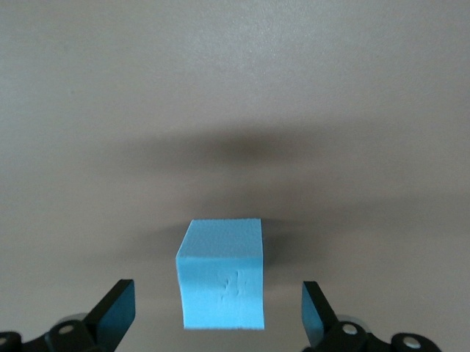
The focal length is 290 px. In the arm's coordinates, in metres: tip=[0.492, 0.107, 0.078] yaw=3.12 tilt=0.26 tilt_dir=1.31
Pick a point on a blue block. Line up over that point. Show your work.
Blue block: pixel (219, 257)
Where the gripper would land: (225, 252)
Gap right in the image ≈ -0.004 m
Gap up in the image ≈ 0.000 m
Image right, in the arm's axes = (cos(yaw), sin(yaw)) = (cos(3.12), sin(3.12)) = (-1.000, 0.022)
Image up, in the arm's axes = (-sin(yaw), cos(yaw)) = (-0.022, -1.000)
Move = gap right · image right + gap up · image up = -0.004 · (-1.000, 0.022) + 0.000 · (-0.022, -1.000) = (0.004, 0.000) m
Goal = tip + move = (0.492, 0.107) + (0.004, 0.000) = (0.496, 0.107) m
Distance to move = √(0.004² + 0.000²) = 0.004 m
Lined up before moving (within 0.02 m)? 0.004 < 0.02, so yes
